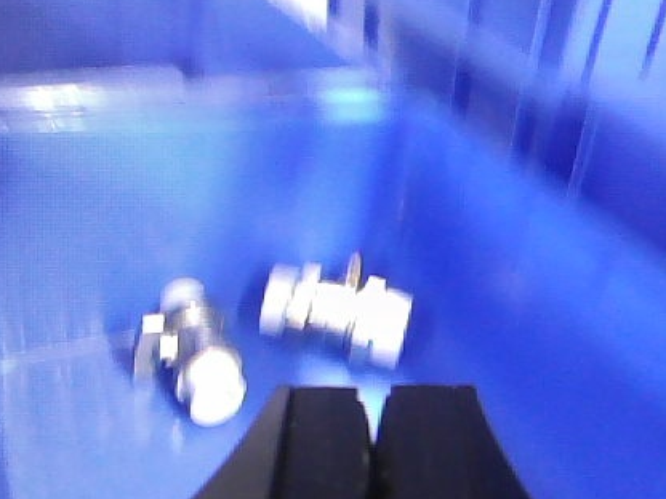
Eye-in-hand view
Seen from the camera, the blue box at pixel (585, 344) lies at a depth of 42.3 cm.
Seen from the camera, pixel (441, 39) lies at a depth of 71.1 cm.
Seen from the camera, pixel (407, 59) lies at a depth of 78.8 cm.
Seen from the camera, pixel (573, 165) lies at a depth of 58.7 cm.
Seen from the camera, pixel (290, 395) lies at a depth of 11.0 cm.
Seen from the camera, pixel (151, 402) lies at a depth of 47.6 cm.
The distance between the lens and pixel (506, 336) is 48.6 cm.
